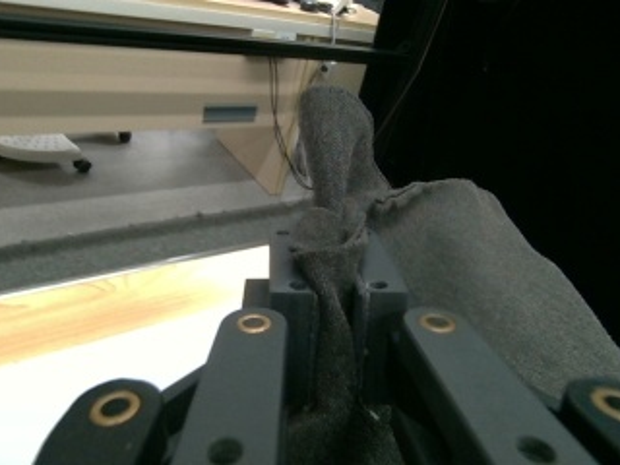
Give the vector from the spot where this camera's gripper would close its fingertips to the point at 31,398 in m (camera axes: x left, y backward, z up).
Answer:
(0.209, -0.184, -0.117)

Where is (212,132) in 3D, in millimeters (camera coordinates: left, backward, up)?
(529, -2229, 537)

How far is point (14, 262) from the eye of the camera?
46.08 inches

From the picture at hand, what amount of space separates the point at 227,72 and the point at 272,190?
0.591 meters

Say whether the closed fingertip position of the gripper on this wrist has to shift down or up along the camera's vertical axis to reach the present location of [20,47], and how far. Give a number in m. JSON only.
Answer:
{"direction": "up", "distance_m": 0.485}

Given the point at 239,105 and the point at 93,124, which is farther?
the point at 239,105

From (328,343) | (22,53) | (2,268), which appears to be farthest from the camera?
(2,268)

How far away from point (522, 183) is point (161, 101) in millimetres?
1176

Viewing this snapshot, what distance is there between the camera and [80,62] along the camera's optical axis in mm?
1125

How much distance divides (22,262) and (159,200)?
54.2 centimetres

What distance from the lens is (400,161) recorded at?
1.576 metres

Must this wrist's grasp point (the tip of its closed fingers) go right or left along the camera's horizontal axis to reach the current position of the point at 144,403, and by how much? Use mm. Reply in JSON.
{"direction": "left", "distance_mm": 23}

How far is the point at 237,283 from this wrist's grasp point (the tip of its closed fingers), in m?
0.377

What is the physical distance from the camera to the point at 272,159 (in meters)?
1.801

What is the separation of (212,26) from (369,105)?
569mm

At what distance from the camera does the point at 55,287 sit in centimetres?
40.8

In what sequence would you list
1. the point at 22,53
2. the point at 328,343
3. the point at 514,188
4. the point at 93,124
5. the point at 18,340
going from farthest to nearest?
1. the point at 514,188
2. the point at 93,124
3. the point at 22,53
4. the point at 18,340
5. the point at 328,343

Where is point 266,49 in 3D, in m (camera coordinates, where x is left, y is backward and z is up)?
(0.113, -1.071, 0.470)

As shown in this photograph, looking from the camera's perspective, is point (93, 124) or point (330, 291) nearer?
point (330, 291)

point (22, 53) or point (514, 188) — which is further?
point (514, 188)

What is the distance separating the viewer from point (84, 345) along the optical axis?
344mm

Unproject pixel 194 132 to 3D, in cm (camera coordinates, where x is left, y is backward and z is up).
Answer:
(61.1, -218.1, 52.7)

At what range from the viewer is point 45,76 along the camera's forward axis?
1.095 m

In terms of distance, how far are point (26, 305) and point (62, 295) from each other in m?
0.033

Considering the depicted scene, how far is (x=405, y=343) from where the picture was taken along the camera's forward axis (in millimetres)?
72

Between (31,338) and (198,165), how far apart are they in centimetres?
162.4

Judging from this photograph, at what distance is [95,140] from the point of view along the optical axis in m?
1.851
